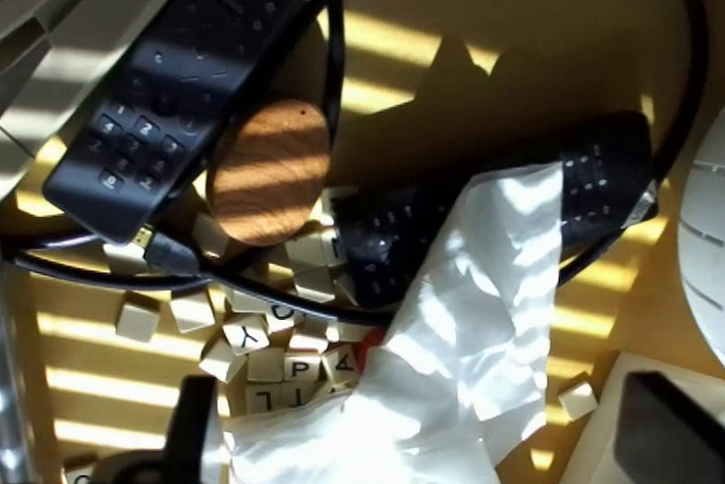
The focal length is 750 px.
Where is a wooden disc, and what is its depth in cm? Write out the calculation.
Location: (271, 168)
Edges: (239, 239), (302, 101)
Size in the image = sqrt((302 - 239)^2 + (239 - 101)^2) = 152 px
Physical size ≈ 6.7 cm
Distance from the camera = focal length * physical size / size in the image = 750 * 6.7 / 152 = 33.1 cm
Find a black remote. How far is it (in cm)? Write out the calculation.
Location: (203, 44)
Edges: (140, 36), (234, 98)
Size in the image = sqrt((234 - 140)^2 + (98 - 36)^2) = 113 px
Physical size ≈ 4.6 cm
Distance from the camera = focal length * physical size / size in the image = 750 * 4.6 / 113 = 30.5 cm
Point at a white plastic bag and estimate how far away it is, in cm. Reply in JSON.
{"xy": [366, 464], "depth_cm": 39.8}
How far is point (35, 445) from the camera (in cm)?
36.5
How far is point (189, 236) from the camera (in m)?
0.360
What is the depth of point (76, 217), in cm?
33.5
